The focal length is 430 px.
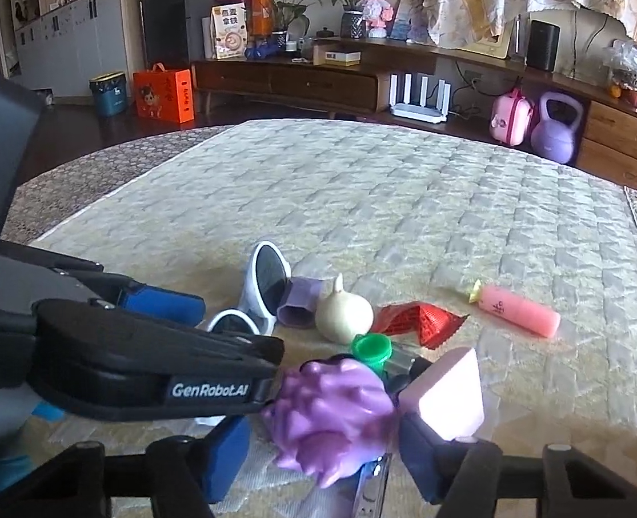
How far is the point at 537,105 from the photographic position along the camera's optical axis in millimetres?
1400

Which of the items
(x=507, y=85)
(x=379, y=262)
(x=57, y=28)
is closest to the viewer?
(x=379, y=262)

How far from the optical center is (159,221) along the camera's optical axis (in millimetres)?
353

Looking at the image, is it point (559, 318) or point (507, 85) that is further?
point (507, 85)

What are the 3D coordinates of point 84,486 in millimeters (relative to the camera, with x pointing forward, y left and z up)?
(62, 44, -40)

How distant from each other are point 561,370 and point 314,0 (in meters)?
2.256

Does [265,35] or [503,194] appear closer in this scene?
[503,194]

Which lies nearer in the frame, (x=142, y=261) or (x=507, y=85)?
(x=142, y=261)

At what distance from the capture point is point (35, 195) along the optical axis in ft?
1.456

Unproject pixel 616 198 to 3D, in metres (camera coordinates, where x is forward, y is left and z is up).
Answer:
(0.423, -0.359, 0.087)

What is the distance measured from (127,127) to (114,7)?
1027mm

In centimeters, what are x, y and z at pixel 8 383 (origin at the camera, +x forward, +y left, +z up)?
(8.6, 8.2, -2.9)

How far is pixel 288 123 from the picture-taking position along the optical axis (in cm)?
56.2

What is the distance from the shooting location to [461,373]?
164mm

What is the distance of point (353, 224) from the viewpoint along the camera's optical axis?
1.121ft

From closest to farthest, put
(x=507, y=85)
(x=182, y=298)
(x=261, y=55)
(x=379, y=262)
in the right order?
1. (x=182, y=298)
2. (x=379, y=262)
3. (x=507, y=85)
4. (x=261, y=55)

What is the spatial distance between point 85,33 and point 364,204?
345.4 cm

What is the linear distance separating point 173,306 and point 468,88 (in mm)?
1882

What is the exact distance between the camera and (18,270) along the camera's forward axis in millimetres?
122

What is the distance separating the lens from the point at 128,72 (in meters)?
2.567

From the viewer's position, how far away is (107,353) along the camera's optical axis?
9.5 centimetres

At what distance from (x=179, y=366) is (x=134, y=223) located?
0.910 ft

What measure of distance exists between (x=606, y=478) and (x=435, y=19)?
1.898m
